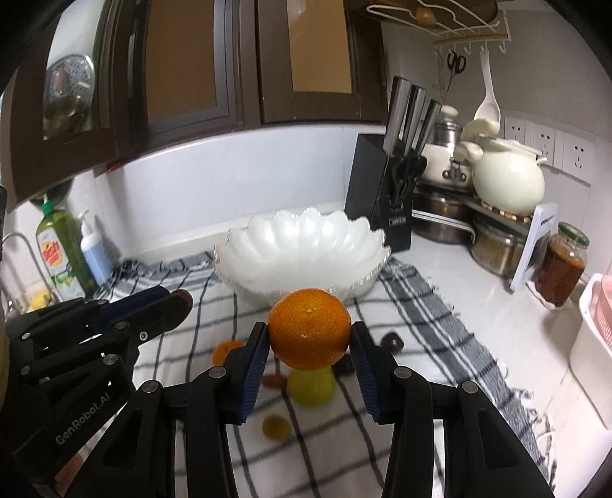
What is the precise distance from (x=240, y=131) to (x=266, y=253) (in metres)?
0.29

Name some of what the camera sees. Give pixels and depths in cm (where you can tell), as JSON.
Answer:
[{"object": "cream kettle", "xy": [508, 180]}, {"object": "dark plum", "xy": [393, 340], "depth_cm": 25.2}, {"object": "jar", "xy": [560, 264]}, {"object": "black knife block", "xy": [382, 199], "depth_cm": 40.3}, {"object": "yellow-green fruit", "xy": [311, 385], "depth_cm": 19.7}]

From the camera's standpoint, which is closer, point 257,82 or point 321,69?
point 257,82

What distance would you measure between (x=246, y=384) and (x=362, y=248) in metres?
0.37

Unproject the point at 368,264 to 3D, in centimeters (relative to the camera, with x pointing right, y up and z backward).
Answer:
(9.4, -0.2, -37.1)

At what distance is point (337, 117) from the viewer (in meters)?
0.52

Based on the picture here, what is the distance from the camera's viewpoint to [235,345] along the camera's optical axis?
0.24m

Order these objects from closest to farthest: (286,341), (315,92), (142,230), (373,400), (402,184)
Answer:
1. (373,400)
2. (286,341)
3. (402,184)
4. (142,230)
5. (315,92)

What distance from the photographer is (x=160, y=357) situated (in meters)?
0.26

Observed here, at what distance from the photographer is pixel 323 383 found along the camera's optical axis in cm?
19.9

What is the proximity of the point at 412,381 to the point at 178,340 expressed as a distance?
1.051 feet

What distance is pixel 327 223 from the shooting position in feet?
1.57

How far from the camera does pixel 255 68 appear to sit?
400mm

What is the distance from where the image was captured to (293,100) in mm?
470

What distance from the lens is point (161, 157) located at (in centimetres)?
38.3

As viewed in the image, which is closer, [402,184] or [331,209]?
[402,184]

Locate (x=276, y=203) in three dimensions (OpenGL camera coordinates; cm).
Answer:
(-7.5, 13.7, -52.7)
